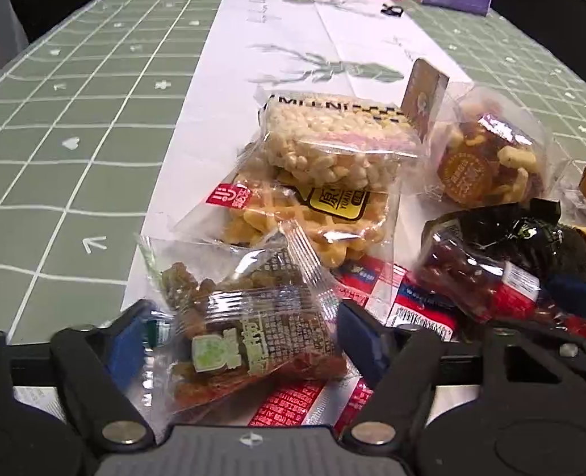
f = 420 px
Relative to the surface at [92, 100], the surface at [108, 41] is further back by 0.102 m.
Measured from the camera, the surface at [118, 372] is 0.098 m away.
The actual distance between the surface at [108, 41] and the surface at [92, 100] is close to 0.155 m.
